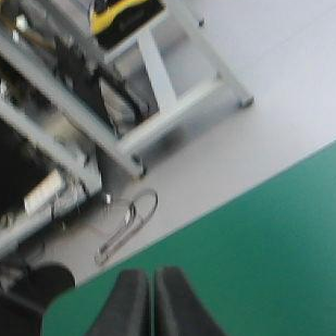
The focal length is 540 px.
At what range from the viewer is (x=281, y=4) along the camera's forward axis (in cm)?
277.4

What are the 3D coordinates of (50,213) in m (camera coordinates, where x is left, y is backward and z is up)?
(0.545, -2.471, -0.212)

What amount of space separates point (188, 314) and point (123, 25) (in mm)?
3687

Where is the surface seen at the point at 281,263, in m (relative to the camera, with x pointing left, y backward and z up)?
(-0.118, -0.571, -0.100)

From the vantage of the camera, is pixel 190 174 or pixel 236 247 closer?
pixel 236 247

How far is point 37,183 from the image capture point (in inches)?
100.64

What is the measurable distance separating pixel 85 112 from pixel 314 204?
5.732ft

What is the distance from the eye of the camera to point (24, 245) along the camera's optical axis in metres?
2.624

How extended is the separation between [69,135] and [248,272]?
2.293m

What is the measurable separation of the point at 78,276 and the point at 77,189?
42.2 cm

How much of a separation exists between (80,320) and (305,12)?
2243 mm

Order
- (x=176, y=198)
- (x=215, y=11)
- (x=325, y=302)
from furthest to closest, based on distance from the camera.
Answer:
(x=215, y=11)
(x=176, y=198)
(x=325, y=302)

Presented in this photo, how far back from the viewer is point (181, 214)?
2.119 metres

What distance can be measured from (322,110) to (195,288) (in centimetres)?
158.1

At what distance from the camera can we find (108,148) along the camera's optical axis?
7.750 ft

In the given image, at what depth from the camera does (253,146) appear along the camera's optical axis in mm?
2148

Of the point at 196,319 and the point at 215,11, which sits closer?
the point at 196,319

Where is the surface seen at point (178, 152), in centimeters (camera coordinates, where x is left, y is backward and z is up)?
(-4.9, -242.0, 6.9)

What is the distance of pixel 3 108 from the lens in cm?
209.2

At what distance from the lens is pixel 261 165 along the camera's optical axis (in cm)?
204.1

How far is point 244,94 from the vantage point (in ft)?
7.611

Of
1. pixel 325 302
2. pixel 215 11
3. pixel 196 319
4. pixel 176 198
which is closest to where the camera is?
pixel 196 319
